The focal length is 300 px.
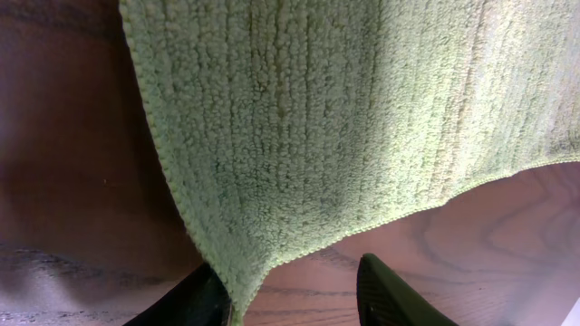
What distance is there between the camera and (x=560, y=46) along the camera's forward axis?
6.30 inches

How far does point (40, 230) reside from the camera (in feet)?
0.222

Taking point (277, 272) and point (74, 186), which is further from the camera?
point (277, 272)

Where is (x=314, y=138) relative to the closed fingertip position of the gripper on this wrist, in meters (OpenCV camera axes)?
(0.008, -0.042, 0.001)

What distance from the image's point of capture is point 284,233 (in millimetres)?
104

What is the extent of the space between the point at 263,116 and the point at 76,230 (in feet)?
0.181

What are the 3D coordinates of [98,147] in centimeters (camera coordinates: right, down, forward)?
(-4.5, -0.4, 6.7)

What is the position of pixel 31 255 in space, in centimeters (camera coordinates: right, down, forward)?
(-6.1, 2.2, 6.8)

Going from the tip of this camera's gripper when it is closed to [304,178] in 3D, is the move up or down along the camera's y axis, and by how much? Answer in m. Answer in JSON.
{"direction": "up", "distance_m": 0.029}

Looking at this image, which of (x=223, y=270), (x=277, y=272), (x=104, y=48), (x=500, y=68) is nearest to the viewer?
(x=104, y=48)

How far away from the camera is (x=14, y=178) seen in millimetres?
62

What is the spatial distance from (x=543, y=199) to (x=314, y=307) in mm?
251

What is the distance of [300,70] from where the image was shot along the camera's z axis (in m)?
0.084

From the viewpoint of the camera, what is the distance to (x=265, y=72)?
0.262 ft

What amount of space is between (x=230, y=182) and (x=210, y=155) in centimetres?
1.1

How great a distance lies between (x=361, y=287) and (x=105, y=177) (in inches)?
3.06

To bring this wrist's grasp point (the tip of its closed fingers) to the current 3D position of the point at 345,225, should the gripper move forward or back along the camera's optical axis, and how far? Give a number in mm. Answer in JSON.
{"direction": "forward", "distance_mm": 25}

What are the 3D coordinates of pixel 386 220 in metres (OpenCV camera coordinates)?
(0.043, 0.026, 0.134)

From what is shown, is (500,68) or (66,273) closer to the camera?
(66,273)

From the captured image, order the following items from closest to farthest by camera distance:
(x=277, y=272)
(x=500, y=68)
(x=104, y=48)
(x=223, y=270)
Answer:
1. (x=104, y=48)
2. (x=223, y=270)
3. (x=277, y=272)
4. (x=500, y=68)

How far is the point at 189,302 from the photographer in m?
0.062

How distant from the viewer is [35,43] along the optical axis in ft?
0.182

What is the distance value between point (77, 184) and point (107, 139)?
0.041 feet

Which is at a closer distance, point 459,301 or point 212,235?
point 212,235

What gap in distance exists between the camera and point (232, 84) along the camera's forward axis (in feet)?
0.251

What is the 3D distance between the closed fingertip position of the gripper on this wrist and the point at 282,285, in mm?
31

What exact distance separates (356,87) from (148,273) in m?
0.087
